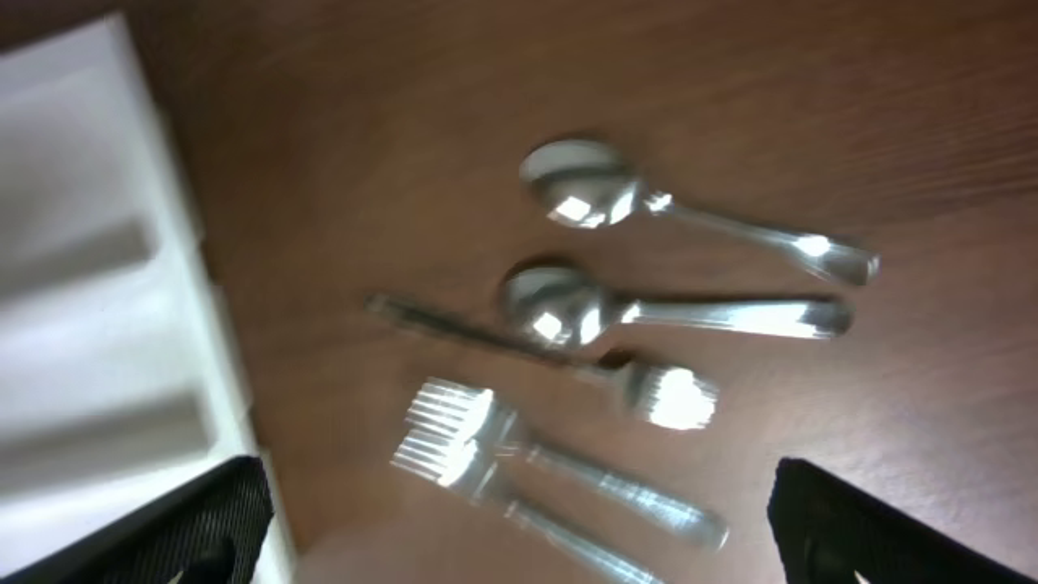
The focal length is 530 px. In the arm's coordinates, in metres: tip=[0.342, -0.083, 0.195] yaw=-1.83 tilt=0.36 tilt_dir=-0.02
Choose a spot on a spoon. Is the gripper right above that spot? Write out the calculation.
Spoon: at (560, 309)
Going straight down, the gripper lands at: (547, 325)
Error right in the picture ≈ 0.007 m
Error up in the picture ≈ 0.009 m
Picture right, in the arm's axes = (cos(yaw), sin(yaw)) = (cos(-1.83), sin(-1.83)) = (-0.256, -0.967)
Picture up, in the arm's axes = (-sin(yaw), cos(yaw)) = (0.967, -0.256)
Move = error right × picture right + error up × picture up = 0.007 × (-0.256, -0.967) + 0.009 × (0.967, -0.256) = (0.007, -0.009) m
Goal = tip + move = (0.342, -0.083) + (0.007, -0.009) = (0.349, -0.092) m
Length of the move = √(0.007² + (-0.009)²) = 0.011 m
Lined up (within 0.02 m)? 0.011 < 0.02, so yes
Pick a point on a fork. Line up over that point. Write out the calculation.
Fork: at (456, 411)
Going straight down, the gripper lands at: (547, 325)
Error right in the picture ≈ -0.053 m
Error up in the picture ≈ -0.051 m
Picture right, in the arm's axes = (cos(yaw), sin(yaw)) = (cos(-1.83), sin(-1.83)) = (-0.256, -0.967)
Picture up, in the arm's axes = (-sin(yaw), cos(yaw)) = (0.967, -0.256)
Move = error right × picture right + error up × picture up = -0.053 × (-0.256, -0.967) + (-0.051) × (0.967, -0.256) = (-0.036, 0.064) m
Goal = tip + move = (0.342, -0.083) + (-0.036, 0.064) = (0.306, -0.019) m
Length of the move = √((-0.036)² + 0.064²) = 0.073 m
Already lined up (within 0.02 m)? 0.073 ≥ 0.02, so no
